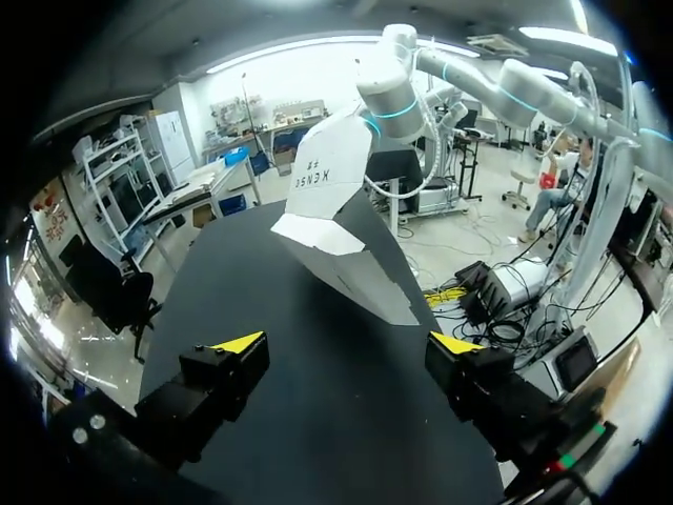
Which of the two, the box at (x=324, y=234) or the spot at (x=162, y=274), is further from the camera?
The spot at (x=162, y=274).

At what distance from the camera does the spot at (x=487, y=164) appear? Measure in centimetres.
293.6 centimetres.

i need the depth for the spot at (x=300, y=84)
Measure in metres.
3.232 metres.

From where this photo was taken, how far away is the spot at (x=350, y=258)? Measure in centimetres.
20.2 centimetres.

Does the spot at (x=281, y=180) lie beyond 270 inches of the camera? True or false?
False.

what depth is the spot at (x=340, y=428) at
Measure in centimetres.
26.3 centimetres.

